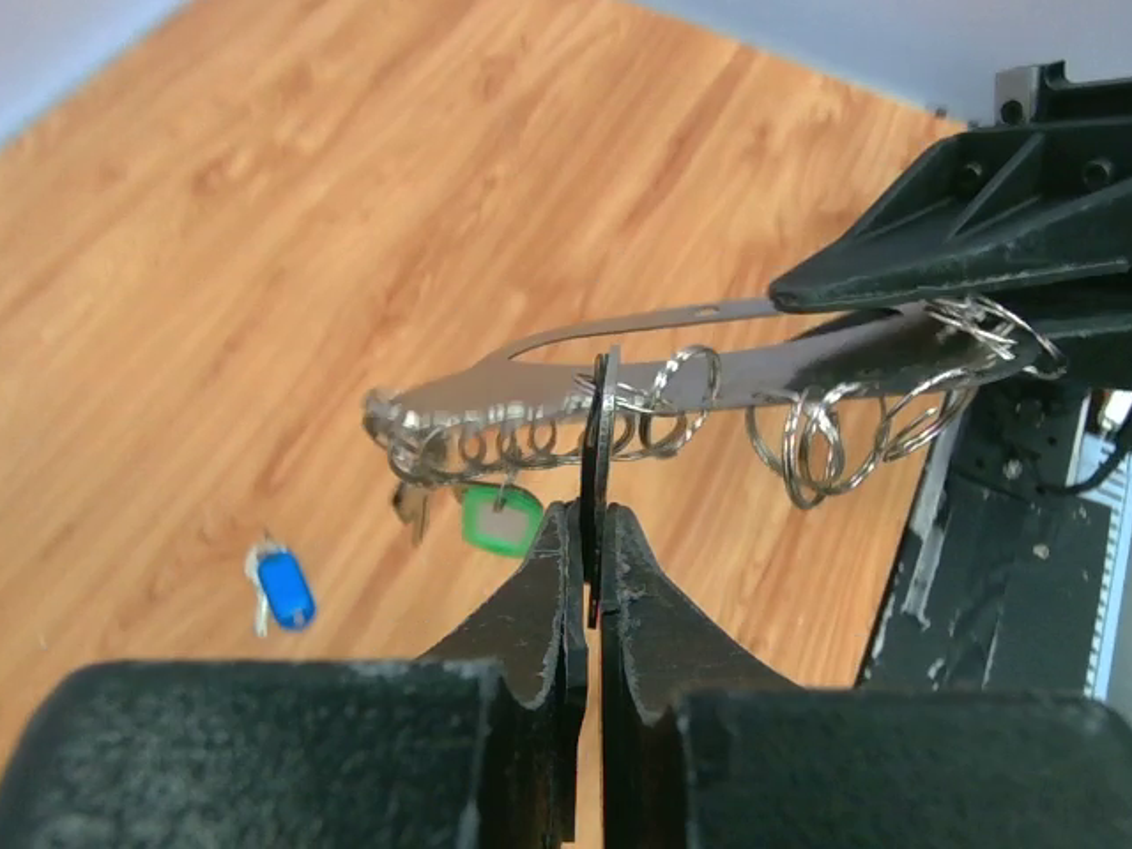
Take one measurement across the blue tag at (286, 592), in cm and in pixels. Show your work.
Real size ≈ 4.7 cm
Edges: (271, 552), (300, 628)
Size in the image = √((300 - 271)² + (628 - 552)²) = 81 px
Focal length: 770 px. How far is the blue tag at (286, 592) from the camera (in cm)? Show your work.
Depth = focal length × real size / size in the image = 770 × 4.7 / 81 = 44.7 cm
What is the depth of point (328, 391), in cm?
49.3
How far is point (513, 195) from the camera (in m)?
0.58
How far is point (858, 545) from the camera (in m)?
0.47
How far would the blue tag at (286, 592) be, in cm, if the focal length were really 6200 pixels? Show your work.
Depth = focal length × real size / size in the image = 6200 × 4.7 / 81 = 359.8 cm
